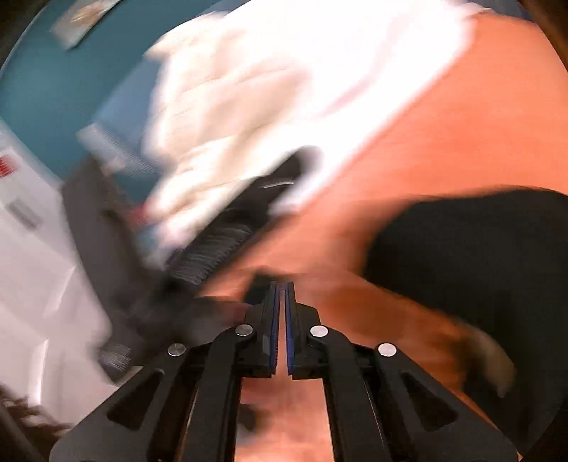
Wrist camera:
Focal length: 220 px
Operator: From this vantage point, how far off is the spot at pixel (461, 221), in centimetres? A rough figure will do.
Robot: About 15 cm from the camera.
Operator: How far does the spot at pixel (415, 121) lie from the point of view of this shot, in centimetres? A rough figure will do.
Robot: Maybe 27 cm.
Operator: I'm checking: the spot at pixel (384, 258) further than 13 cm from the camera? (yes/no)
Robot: Yes
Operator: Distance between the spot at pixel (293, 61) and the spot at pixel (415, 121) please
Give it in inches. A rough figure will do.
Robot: Best guess: 10 in.
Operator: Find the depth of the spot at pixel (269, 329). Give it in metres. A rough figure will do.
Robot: Maybe 0.08 m.
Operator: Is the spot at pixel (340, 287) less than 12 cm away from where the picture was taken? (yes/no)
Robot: No
